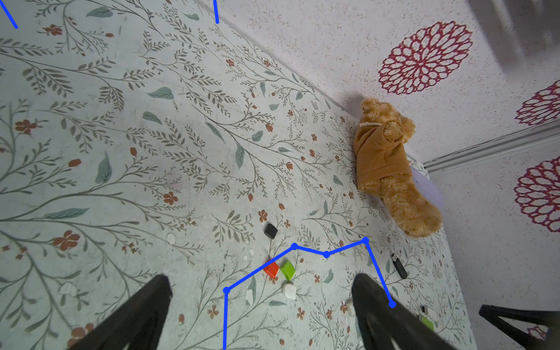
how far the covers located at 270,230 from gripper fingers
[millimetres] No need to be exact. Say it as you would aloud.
one hundred ninety-three millimetres
